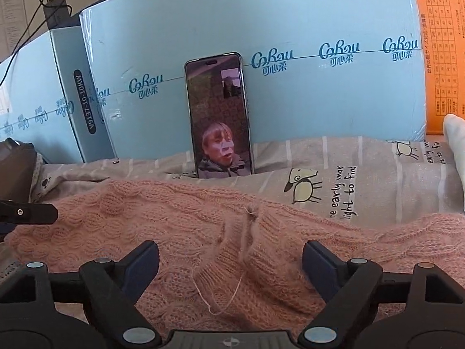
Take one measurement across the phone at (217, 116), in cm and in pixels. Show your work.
Physical size ~ 7.5 cm
Edges: (190, 119), (247, 113)
Size in the image = sqrt((247 - 190)**2 + (119 - 113)**2) = 57 px
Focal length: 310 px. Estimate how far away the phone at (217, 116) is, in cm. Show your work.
Distance from the camera = focal length * physical size / size in the image = 310 * 7.5 / 57 = 40.8 cm
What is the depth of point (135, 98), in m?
0.42
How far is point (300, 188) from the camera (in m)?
0.30
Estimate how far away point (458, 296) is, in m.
0.06
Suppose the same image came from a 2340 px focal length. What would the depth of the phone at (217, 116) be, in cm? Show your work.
Distance from the camera = focal length * physical size / size in the image = 2340 * 7.5 / 57 = 307.9 cm
